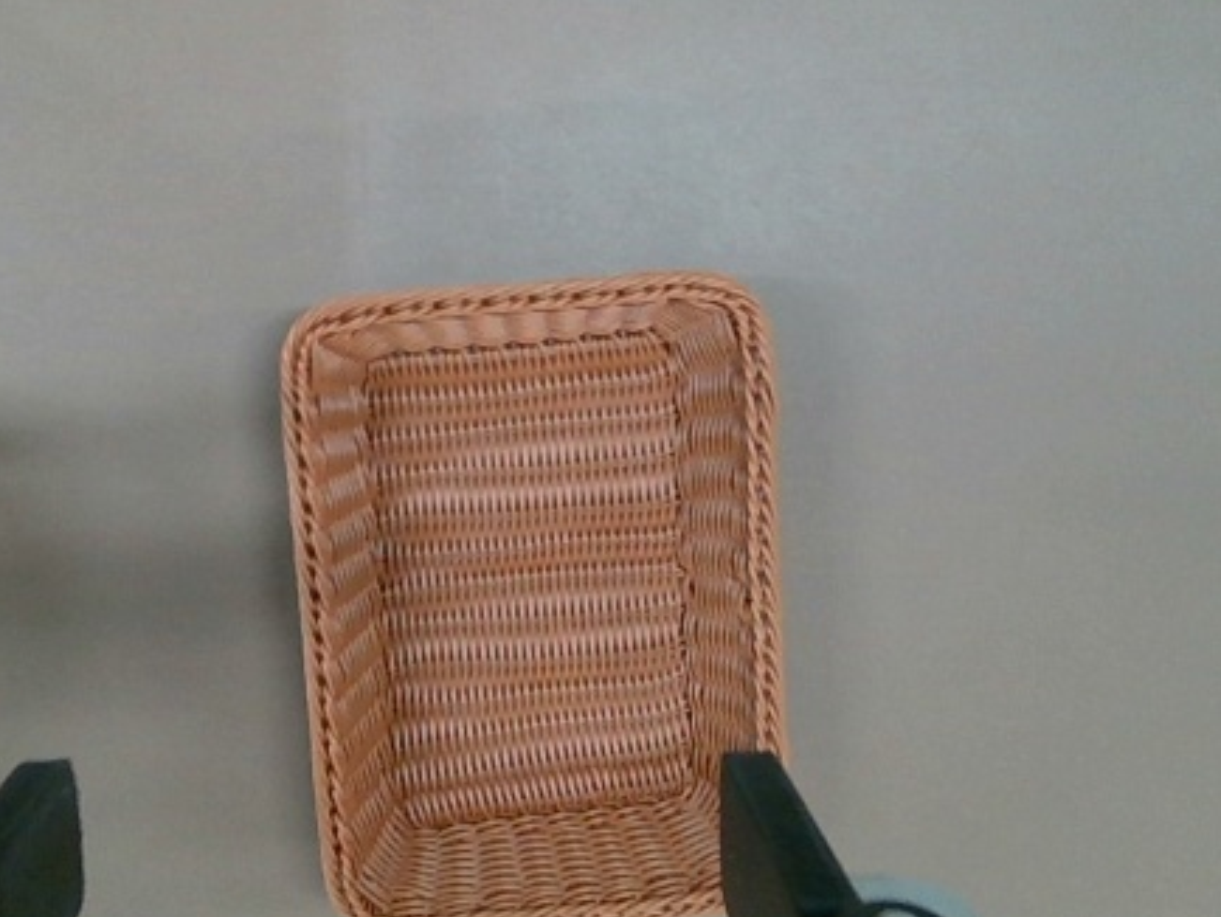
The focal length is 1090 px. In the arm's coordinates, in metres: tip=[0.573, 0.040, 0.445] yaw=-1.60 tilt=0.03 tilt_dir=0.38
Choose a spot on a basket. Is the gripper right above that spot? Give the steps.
Basket: pixel (533, 465)
Going straight down, the gripper lands at: (456, 418)
Offset right in the picture: about 0.041 m
Offset up in the picture: about -0.027 m
Picture right, in the arm's axes = (cos(yaw), sin(yaw)) = (cos(-1.60), sin(-1.60)) = (-0.029, -1.000)
Picture up, in the arm's axes = (-sin(yaw), cos(yaw)) = (1.000, -0.029)
Move = offset right * picture right + offset up * picture up = 0.041 * (-0.029, -1.000) + (-0.027) * (1.000, -0.029) = (-0.028, -0.040) m
Target = tip + move = (0.573, 0.040) + (-0.028, -0.040) = (0.545, 0.000) m
Distance to move = sqrt((-0.028)^2 + (-0.040)^2) = 0.049 m
Lined up (within 0.02 m)? 0.049 >= 0.02, so no
